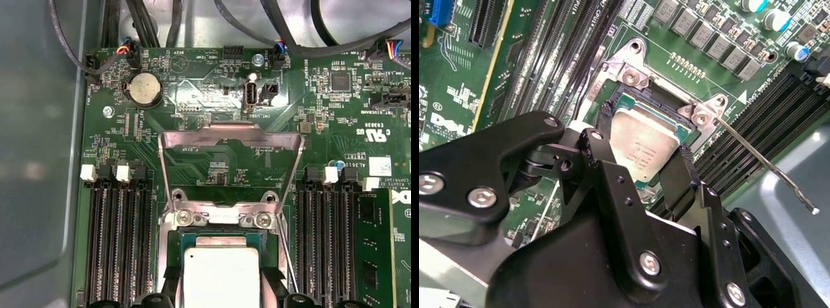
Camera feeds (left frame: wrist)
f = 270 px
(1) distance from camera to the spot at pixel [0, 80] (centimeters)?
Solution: about 10.7 centimeters
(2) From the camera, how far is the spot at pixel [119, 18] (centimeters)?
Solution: about 19.9 centimeters
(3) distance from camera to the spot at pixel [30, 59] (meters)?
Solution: about 0.124 meters
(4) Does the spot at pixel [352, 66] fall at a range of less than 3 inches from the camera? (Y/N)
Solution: N
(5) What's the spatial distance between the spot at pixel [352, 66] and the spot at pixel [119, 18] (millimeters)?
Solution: about 165 millimeters
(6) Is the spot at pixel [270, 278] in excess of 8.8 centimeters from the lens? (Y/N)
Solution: Y
